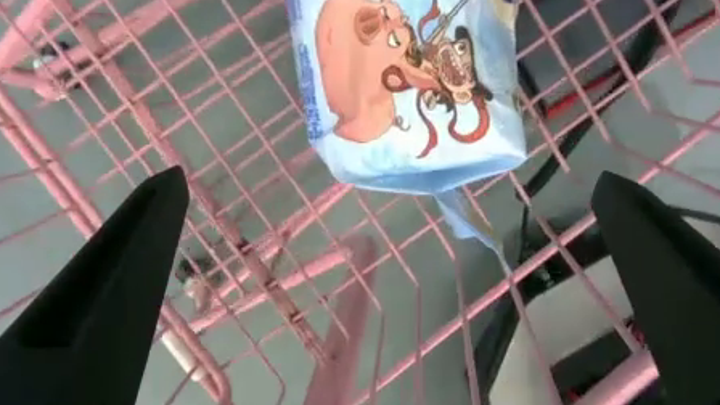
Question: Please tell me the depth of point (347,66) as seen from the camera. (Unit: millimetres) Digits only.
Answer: 170

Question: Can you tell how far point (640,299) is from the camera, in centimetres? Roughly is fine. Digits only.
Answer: 11

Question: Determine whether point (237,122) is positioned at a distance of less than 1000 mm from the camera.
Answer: yes

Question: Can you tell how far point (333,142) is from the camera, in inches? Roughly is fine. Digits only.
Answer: 7

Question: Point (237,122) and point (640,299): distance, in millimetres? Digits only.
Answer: 752

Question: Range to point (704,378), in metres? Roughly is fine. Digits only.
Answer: 0.09

